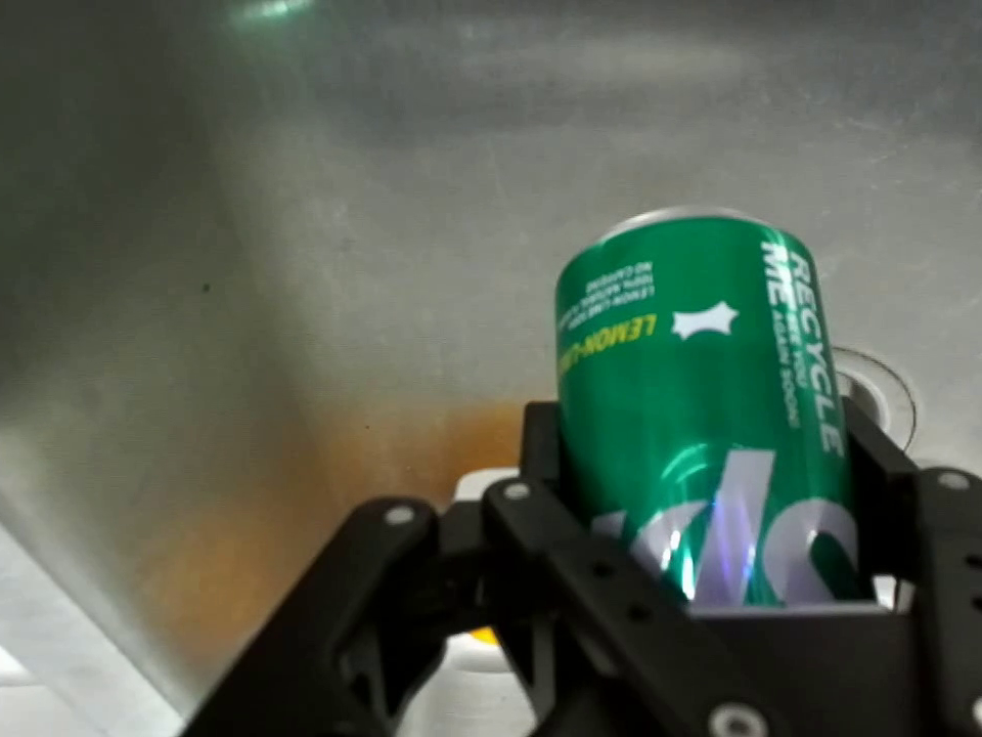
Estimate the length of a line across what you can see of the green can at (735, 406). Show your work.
True size: about 5.2 cm
Opposite edges: (562, 427), (840, 395)
Apparent size = sqrt((840 - 562)^2 + (427 - 395)^2) = 280 px
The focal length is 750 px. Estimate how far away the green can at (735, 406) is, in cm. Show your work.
Distance from the camera = focal length * true size / apparent size = 750 * 5.2 / 280 = 13.9 cm
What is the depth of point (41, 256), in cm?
11.9
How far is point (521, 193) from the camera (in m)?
0.220
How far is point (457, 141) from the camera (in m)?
0.207
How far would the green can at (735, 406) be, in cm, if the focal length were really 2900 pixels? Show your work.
Distance from the camera = focal length * true size / apparent size = 2900 * 5.2 / 280 = 53.9 cm
